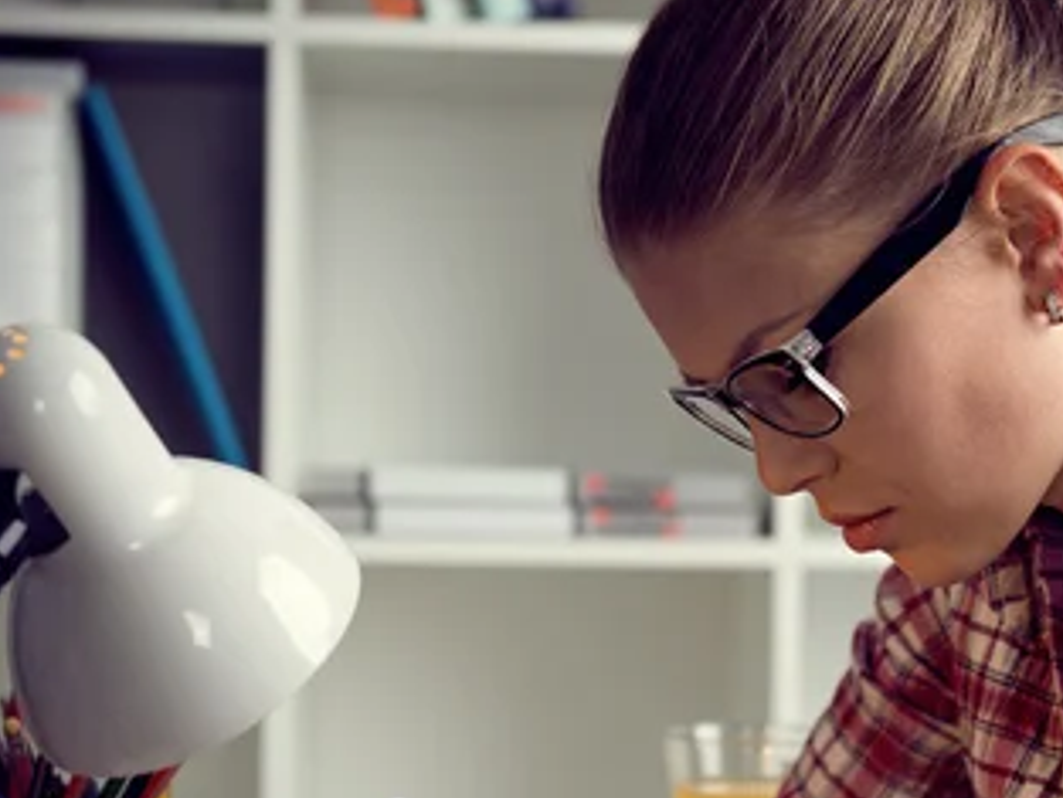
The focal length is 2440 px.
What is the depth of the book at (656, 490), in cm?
240.4
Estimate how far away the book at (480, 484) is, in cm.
238.5
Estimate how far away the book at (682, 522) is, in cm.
240.0
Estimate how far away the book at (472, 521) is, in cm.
238.5
